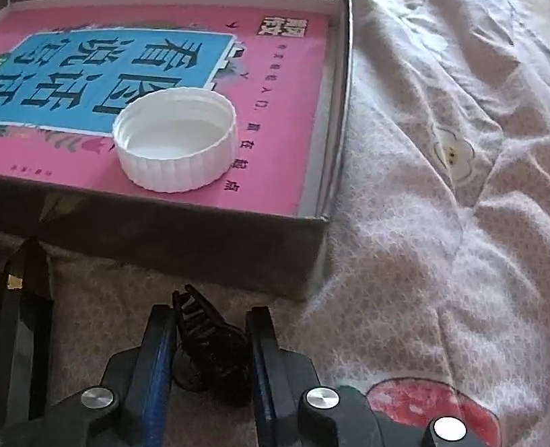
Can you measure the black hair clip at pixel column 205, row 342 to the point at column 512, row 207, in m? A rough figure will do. That's roughly 0.14m.
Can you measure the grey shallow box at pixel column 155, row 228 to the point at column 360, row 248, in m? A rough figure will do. That's roughly 0.07m.
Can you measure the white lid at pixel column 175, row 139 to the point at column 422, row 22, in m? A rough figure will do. That's roughly 0.26m.
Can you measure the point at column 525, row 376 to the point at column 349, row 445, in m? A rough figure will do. That's roughly 0.09m.
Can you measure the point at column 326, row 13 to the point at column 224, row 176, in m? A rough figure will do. That's roughly 0.18m.
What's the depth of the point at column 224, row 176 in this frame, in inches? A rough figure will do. Somewhere near 6in.
